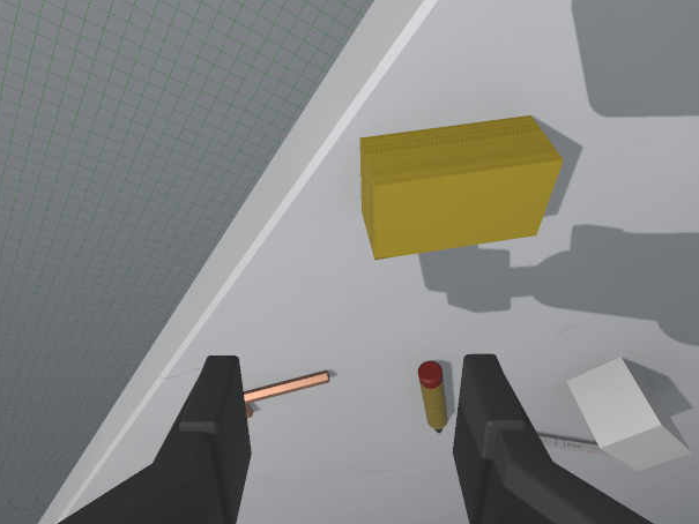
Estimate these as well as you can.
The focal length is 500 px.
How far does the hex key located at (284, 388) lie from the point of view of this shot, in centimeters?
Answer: 23.9 cm
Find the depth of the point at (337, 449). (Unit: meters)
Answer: 0.320 m
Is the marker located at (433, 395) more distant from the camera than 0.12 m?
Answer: yep
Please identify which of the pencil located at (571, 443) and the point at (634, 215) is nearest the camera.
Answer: the point at (634, 215)
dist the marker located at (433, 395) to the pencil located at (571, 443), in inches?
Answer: 7.2 in
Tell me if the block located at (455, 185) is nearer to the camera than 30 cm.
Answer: yep
